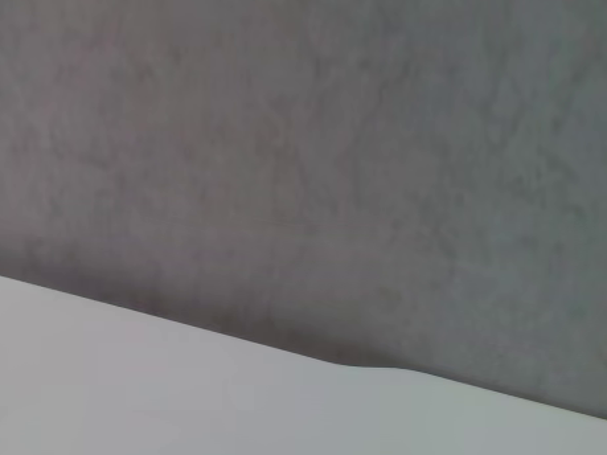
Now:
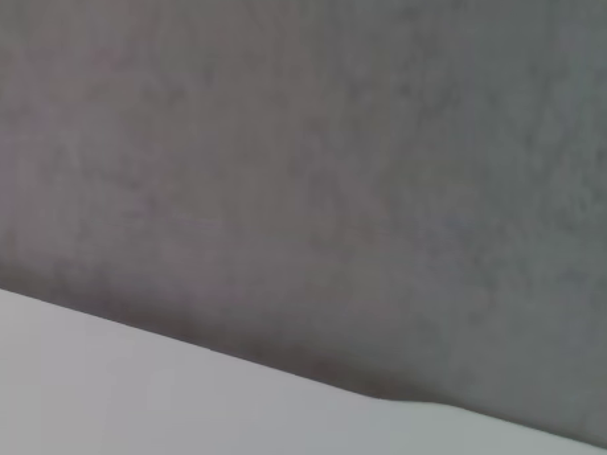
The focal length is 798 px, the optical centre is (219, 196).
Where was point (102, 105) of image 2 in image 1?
[70, 83]
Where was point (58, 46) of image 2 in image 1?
[26, 26]
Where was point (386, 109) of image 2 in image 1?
[349, 84]
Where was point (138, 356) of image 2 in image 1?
[109, 330]
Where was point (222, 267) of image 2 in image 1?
[192, 243]
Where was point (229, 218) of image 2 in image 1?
[198, 194]
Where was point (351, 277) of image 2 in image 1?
[317, 249]
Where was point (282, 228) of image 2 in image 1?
[250, 202]
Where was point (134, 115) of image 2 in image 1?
[102, 94]
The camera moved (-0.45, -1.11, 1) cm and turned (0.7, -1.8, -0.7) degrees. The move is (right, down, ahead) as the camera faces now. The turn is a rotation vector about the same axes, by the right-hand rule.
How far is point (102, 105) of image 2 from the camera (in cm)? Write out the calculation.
In image 1: (70, 83)
Lens distortion: small
Corrected for the turn = (70, 83) rotated by (-0.7, 1.8, 0.7) degrees = (97, 92)
Shift in y = 92 - 105 = -13 px
Pixels from centre = 92 - 196 = -104 px
Depth = (focal length * move down - pixels from centre * move ahead) / shift = (798 * (-1.11) - (-104) * 1) / (-13) = (-885.78 - (-104)) / (-13) = -781.78 / (-13) = 60.1 cm
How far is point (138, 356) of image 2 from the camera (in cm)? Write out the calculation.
In image 1: (109, 330)
Lens distortion: small
Corrected for the turn = (109, 330) rotated by (-0.7, 1.8, 0.7) degrees = (133, 338)
Shift in y = 338 - 356 = -18 px
Pixels from centre = 338 - 196 = 142 px
Depth = (focal length * move down - pixels from centre * move ahead) / shift = (798 * (-1.11) - 142 * 1) / (-18) = (-885.78 - 142) / (-18) = -1027.78 / (-18) = 57.1 cm
